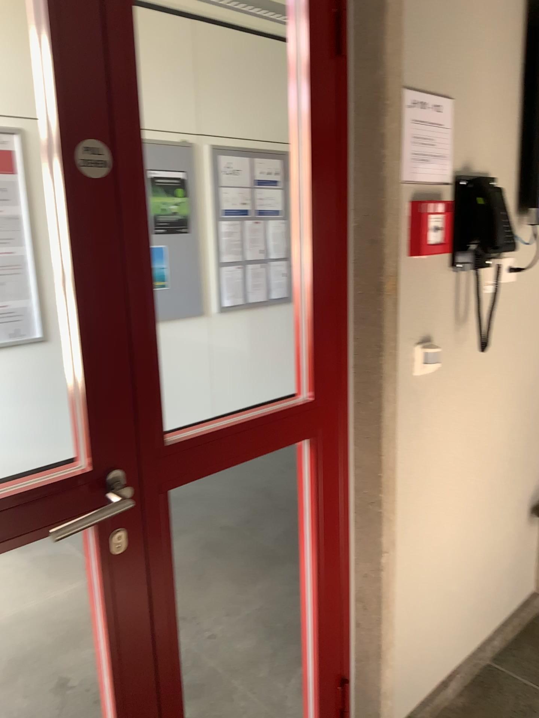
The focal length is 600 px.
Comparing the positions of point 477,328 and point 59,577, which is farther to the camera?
point 59,577

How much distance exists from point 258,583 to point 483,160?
1.87 metres

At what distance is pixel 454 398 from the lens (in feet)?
5.87

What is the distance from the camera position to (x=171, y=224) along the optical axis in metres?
4.20

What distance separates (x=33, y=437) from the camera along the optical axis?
3.67m

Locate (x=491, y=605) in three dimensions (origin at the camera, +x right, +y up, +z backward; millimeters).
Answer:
(804, -908, -2189)

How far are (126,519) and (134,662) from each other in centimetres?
29

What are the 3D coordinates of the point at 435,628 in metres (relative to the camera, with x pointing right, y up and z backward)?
(0.52, -0.86, -1.90)

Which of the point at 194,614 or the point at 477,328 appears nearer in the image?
the point at 477,328

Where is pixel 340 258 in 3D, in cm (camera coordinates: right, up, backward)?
(16, 23, -142)

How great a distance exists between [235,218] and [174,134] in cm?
77

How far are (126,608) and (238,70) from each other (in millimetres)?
4191

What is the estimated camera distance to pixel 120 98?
975mm

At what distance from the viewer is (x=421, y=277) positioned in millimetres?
1573

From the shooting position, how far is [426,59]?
57.6 inches

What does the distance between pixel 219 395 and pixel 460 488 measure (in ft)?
9.86

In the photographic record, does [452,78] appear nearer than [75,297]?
No

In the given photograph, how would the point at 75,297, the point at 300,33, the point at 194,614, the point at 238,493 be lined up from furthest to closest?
the point at 238,493, the point at 194,614, the point at 300,33, the point at 75,297

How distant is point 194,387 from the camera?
4.53 meters

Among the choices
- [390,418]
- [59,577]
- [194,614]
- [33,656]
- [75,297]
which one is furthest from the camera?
[59,577]

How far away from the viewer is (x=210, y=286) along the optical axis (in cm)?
449

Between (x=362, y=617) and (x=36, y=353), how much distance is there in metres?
2.71

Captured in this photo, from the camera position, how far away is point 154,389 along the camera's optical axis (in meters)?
1.10
